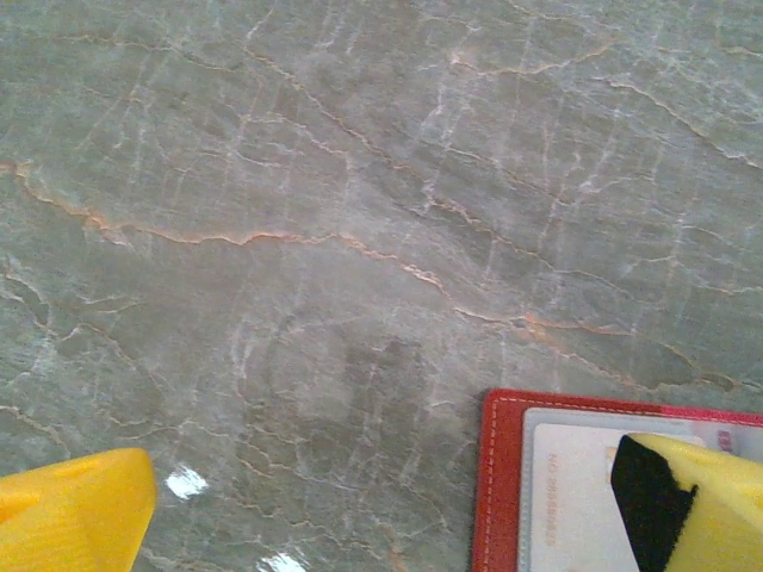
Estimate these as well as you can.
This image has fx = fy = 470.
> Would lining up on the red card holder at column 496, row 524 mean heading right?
yep
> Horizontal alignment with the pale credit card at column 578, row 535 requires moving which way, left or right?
right
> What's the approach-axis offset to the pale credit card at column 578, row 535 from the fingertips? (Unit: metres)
0.028 metres
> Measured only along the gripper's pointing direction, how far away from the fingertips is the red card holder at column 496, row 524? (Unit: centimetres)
3.1 centimetres
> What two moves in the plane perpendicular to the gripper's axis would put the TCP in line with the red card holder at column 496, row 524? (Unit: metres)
right 0.036 metres, down 0.059 metres
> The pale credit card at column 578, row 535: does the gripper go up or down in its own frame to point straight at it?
down
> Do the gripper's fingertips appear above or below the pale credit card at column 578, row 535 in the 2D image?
above
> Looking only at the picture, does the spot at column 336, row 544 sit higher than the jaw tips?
nope
